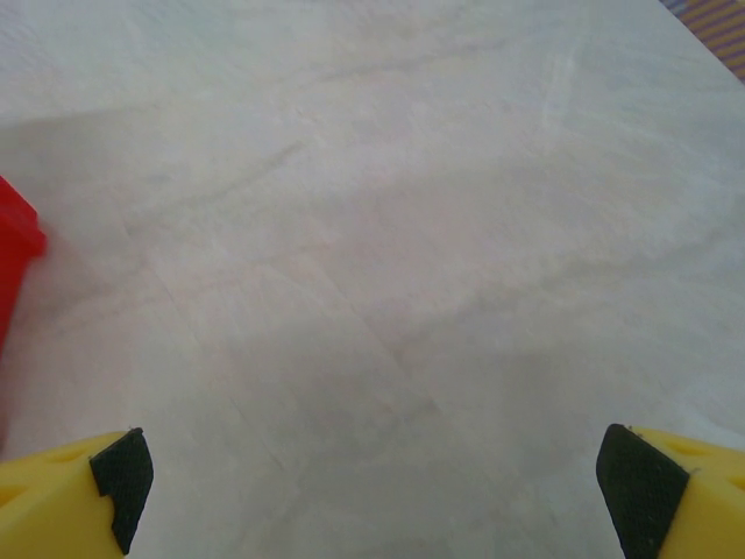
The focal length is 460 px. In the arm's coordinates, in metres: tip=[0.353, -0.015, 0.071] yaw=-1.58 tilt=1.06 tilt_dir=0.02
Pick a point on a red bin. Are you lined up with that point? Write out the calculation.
Red bin: pixel (21, 238)
Going straight down, the gripper lands at: (382, 502)
Error right in the picture: about -0.154 m
Error up in the picture: about 0.103 m
Picture right, in the arm's axes = (cos(yaw), sin(yaw)) = (cos(-1.58), sin(-1.58)) = (-0.009, -1.000)
Picture up, in the arm's axes = (-sin(yaw), cos(yaw)) = (1.000, -0.009)
Move = error right * picture right + error up * picture up = -0.154 * (-0.009, -1.000) + 0.103 * (1.000, -0.009) = (0.104, 0.153) m
New position = tip + move = (0.353, -0.015) + (0.104, 0.153) = (0.457, 0.138) m
Length of the move = sqrt(0.104^2 + 0.153^2) = 0.185 m
Lined up (within 0.02 m)? 0.185 >= 0.02, so no
